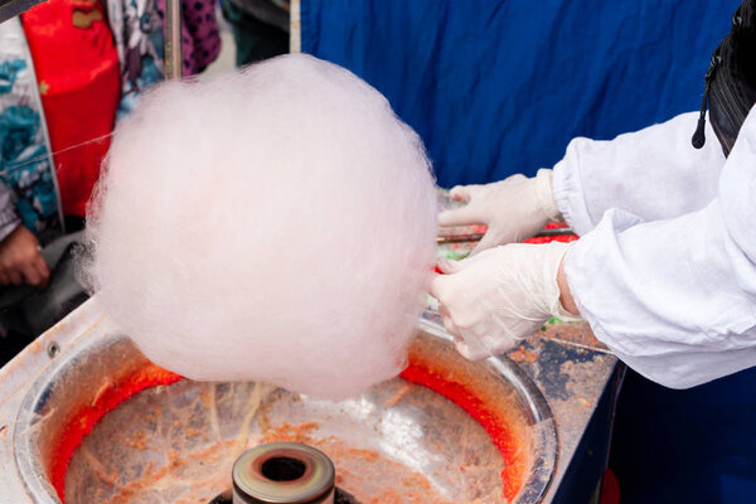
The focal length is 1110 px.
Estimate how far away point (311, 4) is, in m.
1.405
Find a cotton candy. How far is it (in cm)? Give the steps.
Pixel: (266, 229)
Opposite edges: (97, 192), (432, 262)
Span in pixels = √((432 − 97)² + (262 − 192)²) = 342 px
Physical span ≈ 26.6 cm
Distance = focal length × physical span ÷ span in pixels = 1110 × 26.6 ÷ 342 = 86.3 cm
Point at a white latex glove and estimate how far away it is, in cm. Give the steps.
Pixel: (499, 296)
Opposite edges: (444, 324), (568, 247)
Span in pixels = √((568 − 444)² + (324 − 247)²) = 146 px
Physical span ≈ 12.8 cm
Distance = focal length × physical span ÷ span in pixels = 1110 × 12.8 ÷ 146 = 97.3 cm
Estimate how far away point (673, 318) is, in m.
0.841
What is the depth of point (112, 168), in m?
0.872
